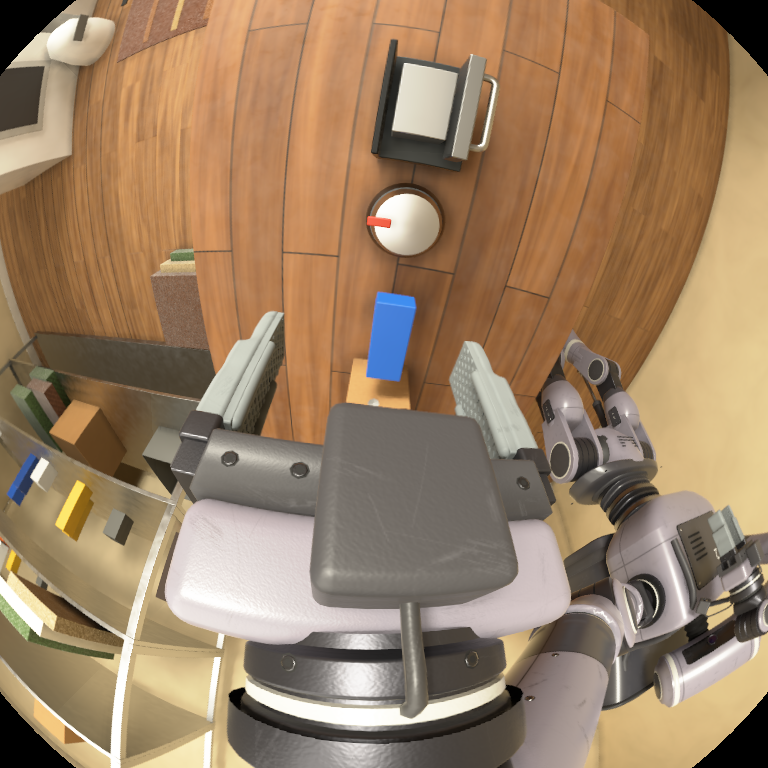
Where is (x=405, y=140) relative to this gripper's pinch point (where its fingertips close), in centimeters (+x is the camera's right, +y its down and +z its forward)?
(3.2, -27.8, 12.0)

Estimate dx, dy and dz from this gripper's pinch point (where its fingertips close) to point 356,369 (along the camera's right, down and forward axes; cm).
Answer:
(-4.2, -0.6, 35.7)

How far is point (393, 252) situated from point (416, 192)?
0.088 m

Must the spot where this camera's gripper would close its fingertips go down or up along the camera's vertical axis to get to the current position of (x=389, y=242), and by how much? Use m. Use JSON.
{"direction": "up", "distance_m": 0.166}

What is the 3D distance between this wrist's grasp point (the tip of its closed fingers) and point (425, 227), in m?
0.267

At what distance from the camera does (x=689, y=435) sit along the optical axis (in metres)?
0.968

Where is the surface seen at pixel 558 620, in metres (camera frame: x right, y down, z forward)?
(0.115, 0.156, 0.127)

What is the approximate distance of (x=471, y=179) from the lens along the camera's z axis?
33.5 centimetres

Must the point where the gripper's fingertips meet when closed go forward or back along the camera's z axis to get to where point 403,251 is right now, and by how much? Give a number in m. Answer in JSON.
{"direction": "forward", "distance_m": 0.210}

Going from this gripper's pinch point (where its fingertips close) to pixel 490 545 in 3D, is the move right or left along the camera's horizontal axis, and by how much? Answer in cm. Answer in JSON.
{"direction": "right", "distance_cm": 2.2}

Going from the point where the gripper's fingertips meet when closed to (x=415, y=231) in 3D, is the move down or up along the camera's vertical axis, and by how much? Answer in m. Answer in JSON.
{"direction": "up", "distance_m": 0.176}

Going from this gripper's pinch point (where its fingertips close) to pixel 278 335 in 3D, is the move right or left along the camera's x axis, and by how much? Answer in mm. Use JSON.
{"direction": "left", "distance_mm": 44}

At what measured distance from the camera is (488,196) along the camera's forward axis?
0.349 meters

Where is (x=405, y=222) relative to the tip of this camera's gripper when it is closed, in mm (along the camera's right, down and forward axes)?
(33, -186, 182)

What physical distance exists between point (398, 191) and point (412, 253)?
0.285 feet

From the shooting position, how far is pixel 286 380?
57.8 cm

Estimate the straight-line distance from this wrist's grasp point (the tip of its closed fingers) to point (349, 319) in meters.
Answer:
0.348

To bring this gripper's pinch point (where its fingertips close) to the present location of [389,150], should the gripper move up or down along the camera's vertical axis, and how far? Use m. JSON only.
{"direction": "up", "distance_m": 0.268}

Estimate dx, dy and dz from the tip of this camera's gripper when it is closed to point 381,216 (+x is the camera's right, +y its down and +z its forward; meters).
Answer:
(0.003, -0.194, 0.180)

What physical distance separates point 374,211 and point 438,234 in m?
0.090
